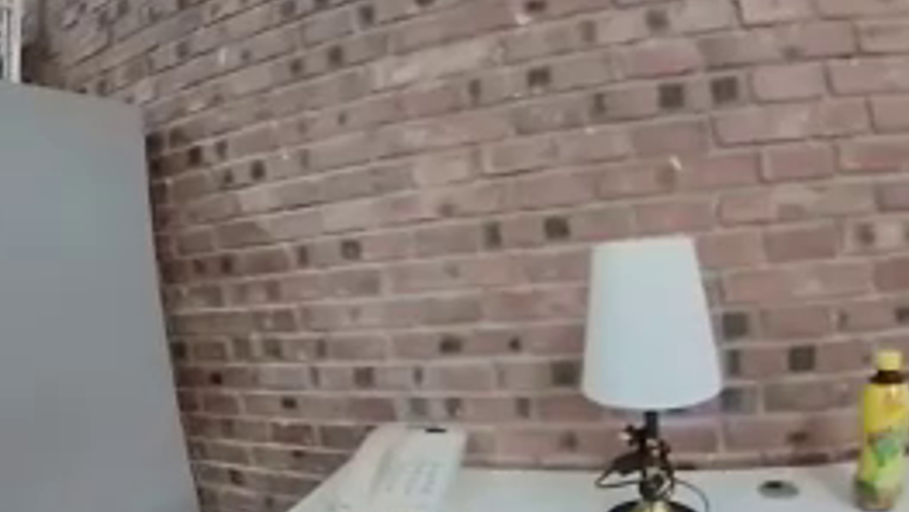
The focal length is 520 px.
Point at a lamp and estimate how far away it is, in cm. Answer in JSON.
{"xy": [648, 344], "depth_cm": 52.0}
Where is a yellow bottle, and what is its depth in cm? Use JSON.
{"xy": [886, 403], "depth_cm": 50.5}
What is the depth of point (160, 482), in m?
0.948
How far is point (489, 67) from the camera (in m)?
0.812
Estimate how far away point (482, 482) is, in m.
0.817
